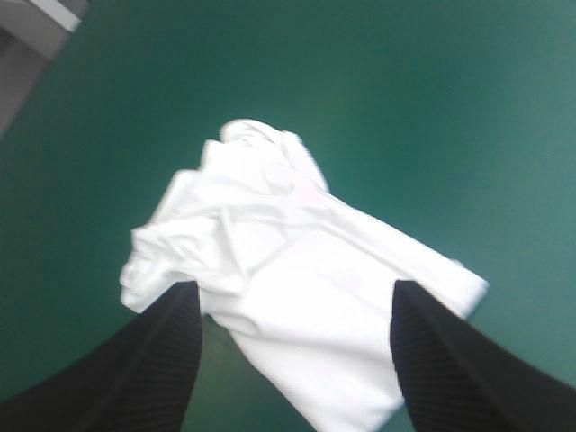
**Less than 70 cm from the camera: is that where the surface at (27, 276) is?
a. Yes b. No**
a

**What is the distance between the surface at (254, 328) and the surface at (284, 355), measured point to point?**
3.1 cm.

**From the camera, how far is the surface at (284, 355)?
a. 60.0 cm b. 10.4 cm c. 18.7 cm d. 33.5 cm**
d

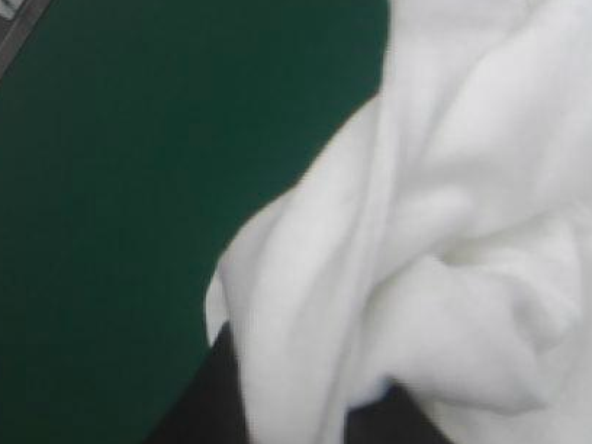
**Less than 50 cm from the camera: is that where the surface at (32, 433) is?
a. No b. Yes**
b

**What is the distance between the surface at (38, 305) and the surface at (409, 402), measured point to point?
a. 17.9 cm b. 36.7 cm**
b

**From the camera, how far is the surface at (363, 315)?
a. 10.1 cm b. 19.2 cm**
a

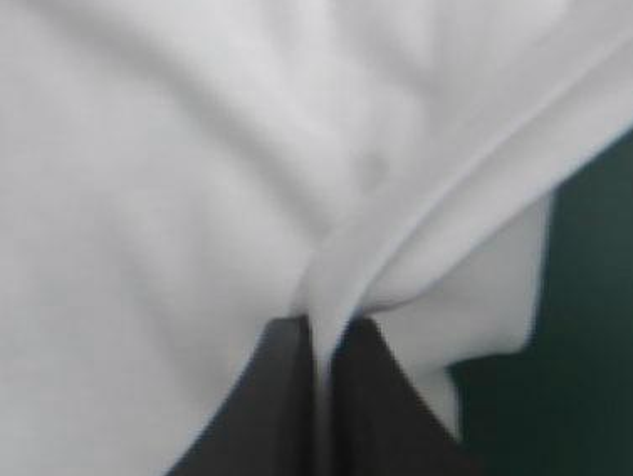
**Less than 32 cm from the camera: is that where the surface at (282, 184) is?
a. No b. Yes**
b

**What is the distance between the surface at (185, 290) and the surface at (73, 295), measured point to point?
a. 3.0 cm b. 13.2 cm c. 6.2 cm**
a

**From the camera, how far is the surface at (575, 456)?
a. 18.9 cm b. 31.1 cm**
a

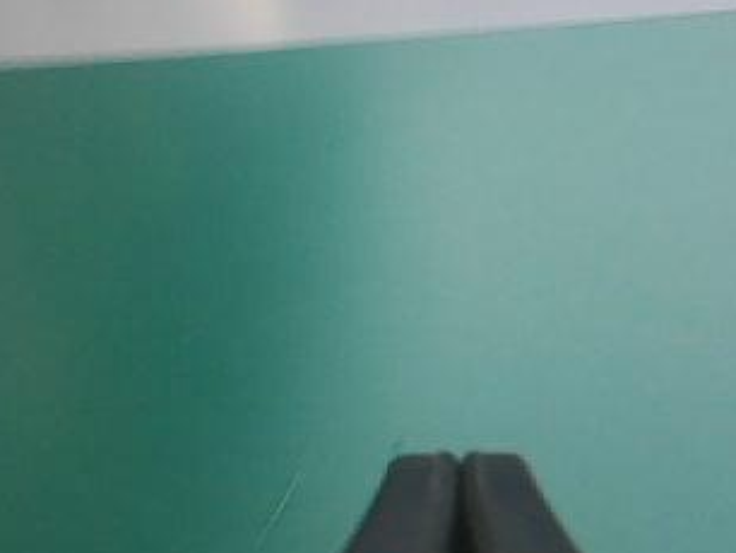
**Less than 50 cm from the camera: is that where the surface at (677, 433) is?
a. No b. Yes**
b

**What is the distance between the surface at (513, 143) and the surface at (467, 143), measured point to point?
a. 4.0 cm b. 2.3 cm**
b

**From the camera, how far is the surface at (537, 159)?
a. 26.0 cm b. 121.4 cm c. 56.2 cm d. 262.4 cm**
c

